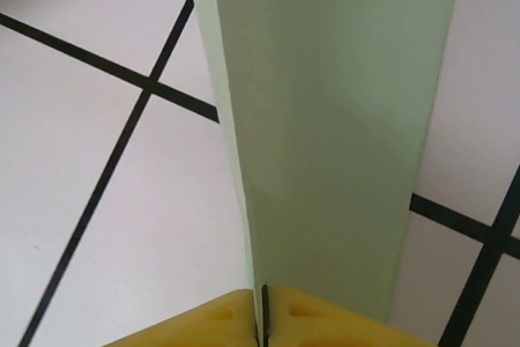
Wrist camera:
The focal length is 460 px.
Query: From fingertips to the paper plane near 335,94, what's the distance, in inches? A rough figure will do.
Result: roughly 2 in
